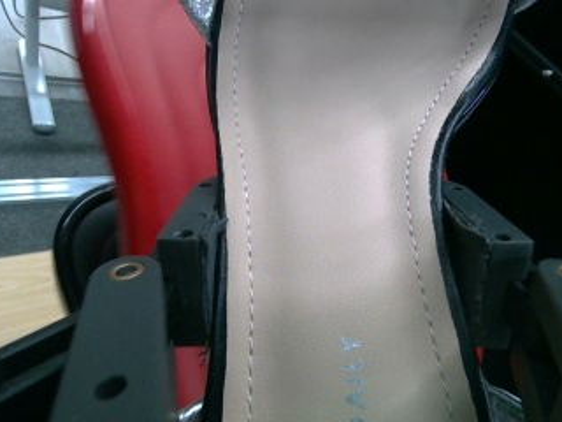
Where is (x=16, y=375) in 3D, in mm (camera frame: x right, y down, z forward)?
(-44, 28, 67)

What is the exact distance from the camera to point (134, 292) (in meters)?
0.069

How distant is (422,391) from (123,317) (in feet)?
0.188

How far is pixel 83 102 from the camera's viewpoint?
158.8 cm

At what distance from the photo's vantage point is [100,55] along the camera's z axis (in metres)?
0.173

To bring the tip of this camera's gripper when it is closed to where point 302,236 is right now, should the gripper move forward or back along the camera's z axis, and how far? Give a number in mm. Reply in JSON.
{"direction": "back", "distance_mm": 22}

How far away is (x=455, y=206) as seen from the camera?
87 mm

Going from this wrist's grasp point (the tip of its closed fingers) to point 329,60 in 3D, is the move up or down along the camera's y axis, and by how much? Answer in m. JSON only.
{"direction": "up", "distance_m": 0.041}

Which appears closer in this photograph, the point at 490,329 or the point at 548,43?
the point at 490,329

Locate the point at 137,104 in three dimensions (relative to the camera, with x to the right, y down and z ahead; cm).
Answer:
(-6.5, -4.8, 17.6)

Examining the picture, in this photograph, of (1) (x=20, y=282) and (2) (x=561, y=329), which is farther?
(1) (x=20, y=282)

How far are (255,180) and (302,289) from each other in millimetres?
29

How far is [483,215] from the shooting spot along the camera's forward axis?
0.271ft

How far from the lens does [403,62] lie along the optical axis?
98 mm

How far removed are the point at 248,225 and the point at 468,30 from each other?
0.077 meters

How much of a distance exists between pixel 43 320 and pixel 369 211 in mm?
495

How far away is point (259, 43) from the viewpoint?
10.1cm

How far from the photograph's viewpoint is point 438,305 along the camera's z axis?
8.0cm

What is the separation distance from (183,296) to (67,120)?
1661 millimetres

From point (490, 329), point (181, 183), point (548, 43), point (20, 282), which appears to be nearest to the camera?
point (490, 329)

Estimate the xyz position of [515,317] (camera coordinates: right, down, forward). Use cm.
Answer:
(4.7, 2.1, 7.3)

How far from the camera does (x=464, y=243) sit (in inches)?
3.16

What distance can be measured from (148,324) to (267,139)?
0.053 m

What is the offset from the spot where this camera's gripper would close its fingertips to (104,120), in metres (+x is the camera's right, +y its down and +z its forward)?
(-0.095, -0.042, 0.062)

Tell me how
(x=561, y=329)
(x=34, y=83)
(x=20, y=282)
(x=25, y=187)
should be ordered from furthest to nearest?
(x=34, y=83) > (x=25, y=187) > (x=20, y=282) > (x=561, y=329)

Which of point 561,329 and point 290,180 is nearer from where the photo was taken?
point 561,329

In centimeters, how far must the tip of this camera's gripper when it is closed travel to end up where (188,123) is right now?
11.0
